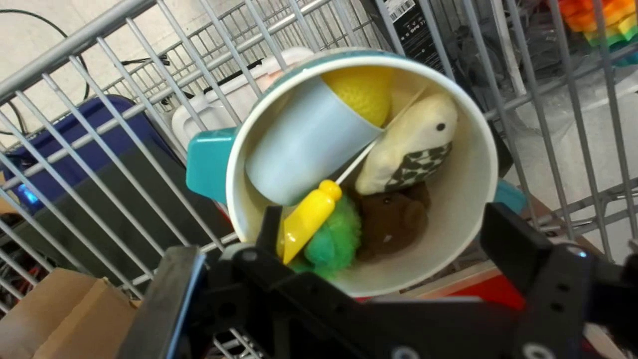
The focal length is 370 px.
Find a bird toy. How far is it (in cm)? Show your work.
Location: (408, 144)
Endpoints: (384, 130), (437, 169)
Size in pixels = √((437 - 384)² + (169 - 130)²) = 66 px
Actual size ≈ 3.3 cm
Distance from the camera = focal length · actual size / size in pixels = 370 · 3.3 / 66 = 18.5 cm
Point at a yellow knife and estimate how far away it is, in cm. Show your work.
Location: (313, 217)
Endpoints: (293, 209), (317, 230)
Size in pixels = √((317 - 293)² + (230 - 209)²) = 32 px
Actual size ≈ 1.5 cm
Distance from the camera = focal length · actual size / size in pixels = 370 · 1.5 / 32 = 17.3 cm
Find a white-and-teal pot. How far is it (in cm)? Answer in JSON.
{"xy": [458, 216], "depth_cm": 19.5}
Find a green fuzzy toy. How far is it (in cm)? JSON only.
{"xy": [336, 236], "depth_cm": 19.1}
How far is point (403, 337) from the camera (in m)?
0.07
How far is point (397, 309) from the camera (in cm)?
9.3
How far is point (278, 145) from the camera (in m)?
0.18
